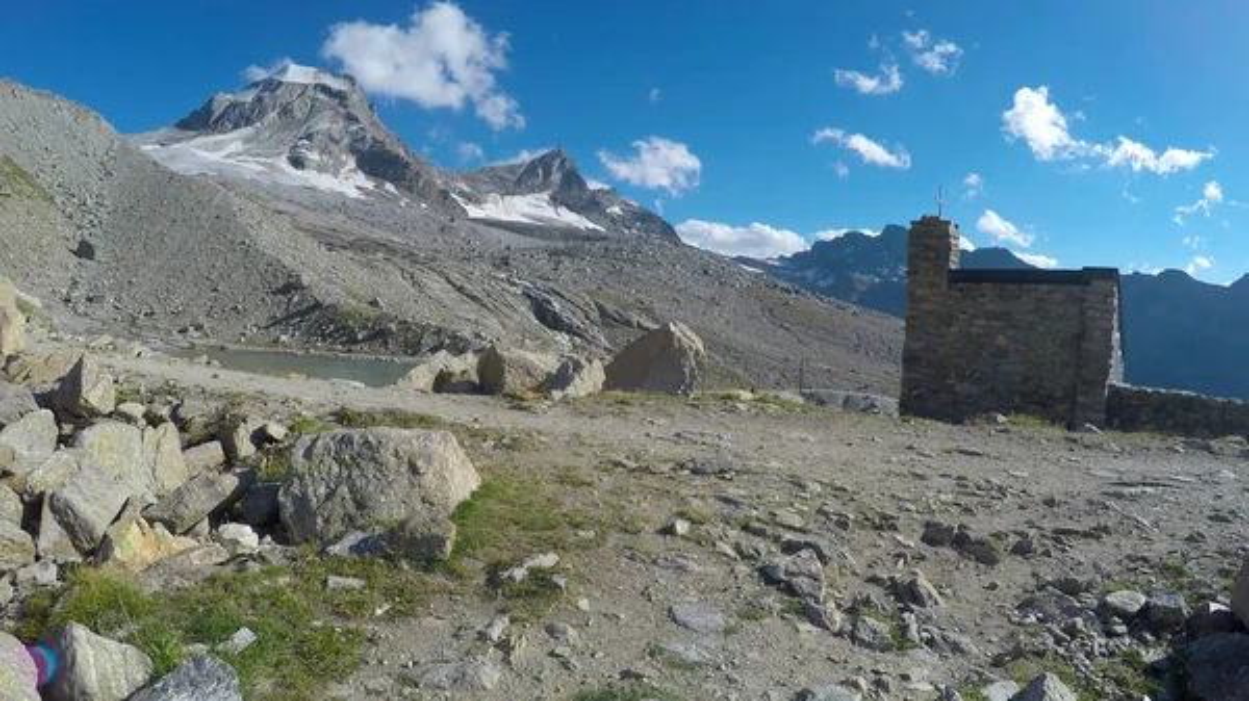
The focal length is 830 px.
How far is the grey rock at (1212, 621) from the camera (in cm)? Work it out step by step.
Endpoints: (1187, 631), (1238, 622)
Real size ≈ 41.2 cm
Size in the image = √((1238 - 1187)² + (631 - 622)²) = 52 px
Depth = focal length · real size / size in the image = 830 · 41.2 / 52 = 657.6 cm
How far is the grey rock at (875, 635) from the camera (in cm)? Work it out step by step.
Endpoints: (850, 625), (895, 642)
Real size ≈ 37.2 cm
Size in the image = √((895 - 850)² + (642 - 625)²) = 48 px
Depth = focal length · real size / size in the image = 830 · 37.2 / 48 = 643.3 cm
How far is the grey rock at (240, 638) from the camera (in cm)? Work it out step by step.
Endpoints: (222, 653), (252, 629)
Real size ≈ 24.9 cm
Size in the image = √((252 - 222)² + (653 - 629)²) = 38 px
Depth = focal length · real size / size in the image = 830 · 24.9 / 38 = 543.9 cm
